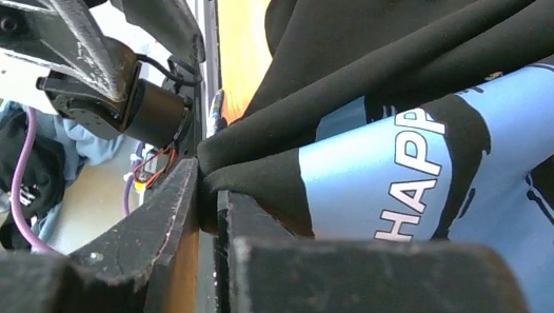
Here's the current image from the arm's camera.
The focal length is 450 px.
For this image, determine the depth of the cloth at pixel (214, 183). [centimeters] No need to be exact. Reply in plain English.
In camera coordinates, the cloth at pixel (214, 183) has a depth of 12 cm.

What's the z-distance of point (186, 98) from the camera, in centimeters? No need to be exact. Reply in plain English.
Relative to the camera, point (186, 98) sits at a depth of 50 cm.

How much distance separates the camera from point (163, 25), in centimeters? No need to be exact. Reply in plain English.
In this image, the depth of point (163, 25) is roughly 16 cm.

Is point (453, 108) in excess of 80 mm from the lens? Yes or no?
Yes.

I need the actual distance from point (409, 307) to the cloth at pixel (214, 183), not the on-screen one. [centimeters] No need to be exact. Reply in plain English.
Point (409, 307) and the cloth at pixel (214, 183) are 9 cm apart.

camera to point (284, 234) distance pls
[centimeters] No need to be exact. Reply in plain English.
From where the picture was taken, point (284, 234) is about 9 cm away.

